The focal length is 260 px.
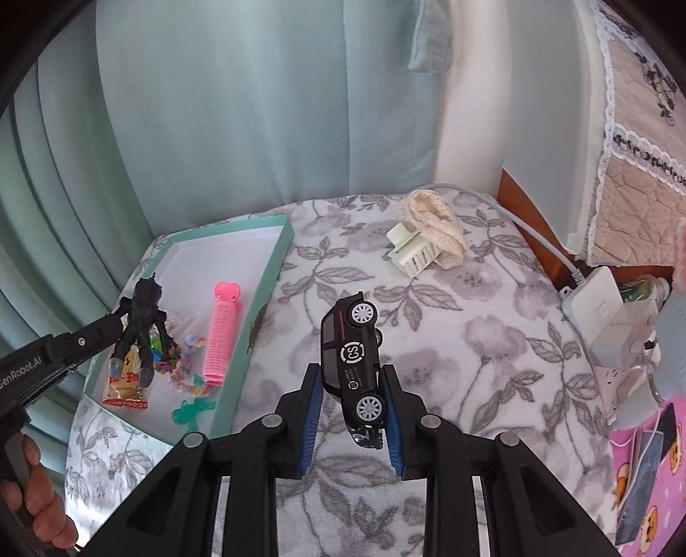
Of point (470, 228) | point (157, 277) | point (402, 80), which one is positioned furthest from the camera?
point (157, 277)

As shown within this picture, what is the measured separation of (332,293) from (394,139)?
0.23m

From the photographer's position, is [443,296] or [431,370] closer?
[431,370]

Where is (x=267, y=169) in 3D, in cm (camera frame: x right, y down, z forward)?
(-11.8, -19.4, 33.9)

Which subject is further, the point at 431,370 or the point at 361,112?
the point at 361,112

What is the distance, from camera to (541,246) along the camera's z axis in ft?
0.84

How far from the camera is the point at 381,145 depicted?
12.27 inches

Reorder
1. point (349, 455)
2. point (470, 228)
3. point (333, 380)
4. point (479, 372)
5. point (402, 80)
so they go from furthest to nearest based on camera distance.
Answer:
point (470, 228)
point (402, 80)
point (479, 372)
point (349, 455)
point (333, 380)

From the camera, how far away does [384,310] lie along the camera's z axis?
0.25m

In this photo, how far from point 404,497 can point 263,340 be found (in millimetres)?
184

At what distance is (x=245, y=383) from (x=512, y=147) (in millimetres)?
439

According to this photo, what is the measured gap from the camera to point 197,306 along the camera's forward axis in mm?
285

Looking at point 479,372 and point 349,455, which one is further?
point 479,372

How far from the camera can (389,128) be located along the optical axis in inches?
11.37

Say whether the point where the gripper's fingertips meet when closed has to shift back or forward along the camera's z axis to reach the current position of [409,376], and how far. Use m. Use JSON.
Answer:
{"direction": "forward", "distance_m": 0.073}

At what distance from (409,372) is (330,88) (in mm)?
327

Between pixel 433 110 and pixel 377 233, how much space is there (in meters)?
0.19

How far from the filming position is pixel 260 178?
35.1 centimetres

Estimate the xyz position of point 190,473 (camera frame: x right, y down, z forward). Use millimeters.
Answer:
(-43, 46, 51)

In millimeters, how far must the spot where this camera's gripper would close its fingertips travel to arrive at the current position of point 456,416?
104

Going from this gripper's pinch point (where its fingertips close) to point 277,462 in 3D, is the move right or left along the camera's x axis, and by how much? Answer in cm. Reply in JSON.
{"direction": "left", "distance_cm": 2.1}

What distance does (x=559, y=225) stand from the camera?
21.3 cm

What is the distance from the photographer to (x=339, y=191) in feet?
1.25

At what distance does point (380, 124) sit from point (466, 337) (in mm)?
276

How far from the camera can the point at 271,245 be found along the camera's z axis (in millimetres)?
333

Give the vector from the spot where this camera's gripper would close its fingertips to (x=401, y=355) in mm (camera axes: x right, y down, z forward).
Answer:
(44, 8, 86)

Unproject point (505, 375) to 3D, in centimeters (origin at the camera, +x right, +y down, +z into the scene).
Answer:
(13.1, 6.1, 18.6)
